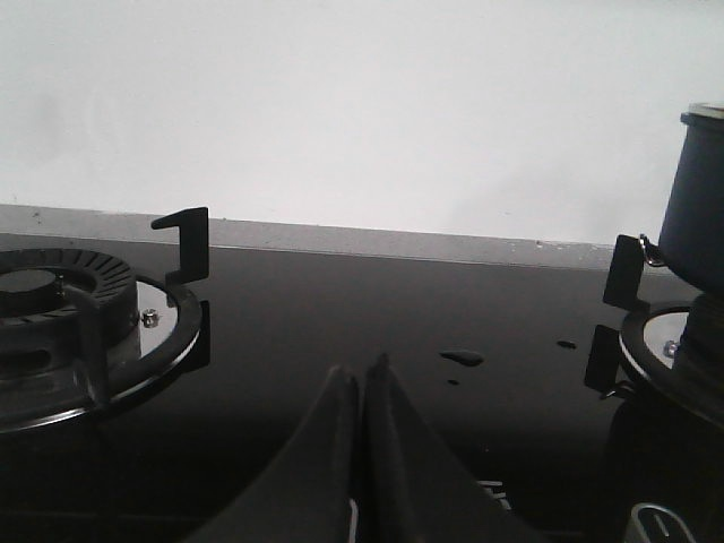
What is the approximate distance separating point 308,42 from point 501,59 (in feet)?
0.60

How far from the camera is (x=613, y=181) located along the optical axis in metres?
0.57

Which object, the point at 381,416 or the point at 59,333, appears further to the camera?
the point at 59,333

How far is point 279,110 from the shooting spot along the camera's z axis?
1.740 ft

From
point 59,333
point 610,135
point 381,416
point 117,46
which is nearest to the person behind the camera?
point 381,416

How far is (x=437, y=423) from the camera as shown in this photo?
0.27 m

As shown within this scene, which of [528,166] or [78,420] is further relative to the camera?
[528,166]

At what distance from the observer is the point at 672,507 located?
22.9 cm

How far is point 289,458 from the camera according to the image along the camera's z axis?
0.238 ft

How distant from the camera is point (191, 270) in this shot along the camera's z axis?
1.242 ft

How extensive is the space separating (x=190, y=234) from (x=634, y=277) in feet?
0.98

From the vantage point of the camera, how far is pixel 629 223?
583mm

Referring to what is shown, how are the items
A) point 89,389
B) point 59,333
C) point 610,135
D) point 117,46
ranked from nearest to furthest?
point 89,389 < point 59,333 < point 117,46 < point 610,135

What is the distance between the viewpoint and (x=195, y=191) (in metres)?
0.56

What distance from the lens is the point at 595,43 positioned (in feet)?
1.72

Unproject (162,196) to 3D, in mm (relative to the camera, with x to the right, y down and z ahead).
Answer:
(-200, -50, 556)

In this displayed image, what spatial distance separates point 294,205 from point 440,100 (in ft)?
0.58

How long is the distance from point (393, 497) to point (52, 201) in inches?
23.02

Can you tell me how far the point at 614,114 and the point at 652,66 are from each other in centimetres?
5.4

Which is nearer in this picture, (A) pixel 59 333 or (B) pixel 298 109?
(A) pixel 59 333

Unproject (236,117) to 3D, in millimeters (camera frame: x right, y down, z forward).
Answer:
(-120, -124, 531)

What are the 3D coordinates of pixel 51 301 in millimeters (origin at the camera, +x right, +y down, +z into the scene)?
(-168, 30, 302)
